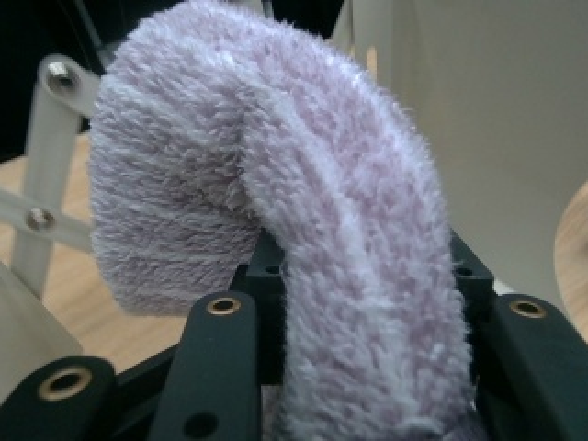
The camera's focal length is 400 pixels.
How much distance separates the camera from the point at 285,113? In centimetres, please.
Depth: 8.6 cm.
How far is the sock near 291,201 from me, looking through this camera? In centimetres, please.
Approximately 8.1 cm.
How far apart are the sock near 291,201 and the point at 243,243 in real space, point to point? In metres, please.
0.043 m or so.
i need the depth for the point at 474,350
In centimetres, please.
That's 7.4 cm.
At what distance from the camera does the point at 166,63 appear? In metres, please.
0.097 m, roughly.
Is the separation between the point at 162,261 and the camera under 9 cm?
No
